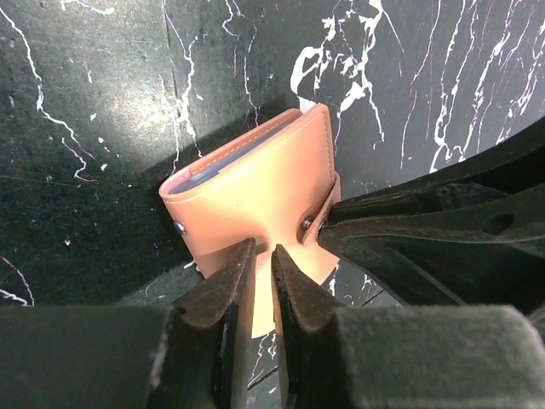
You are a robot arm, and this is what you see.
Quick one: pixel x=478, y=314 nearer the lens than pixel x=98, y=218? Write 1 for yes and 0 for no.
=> 1
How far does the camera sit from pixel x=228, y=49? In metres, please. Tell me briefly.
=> 0.120 m.
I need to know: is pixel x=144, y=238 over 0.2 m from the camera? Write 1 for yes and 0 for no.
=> 0
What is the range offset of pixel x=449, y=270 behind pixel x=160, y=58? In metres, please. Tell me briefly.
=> Around 0.022 m deeper.
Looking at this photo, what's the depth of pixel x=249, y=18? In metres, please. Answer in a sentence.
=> The camera is 0.119 m from pixel x=249, y=18.
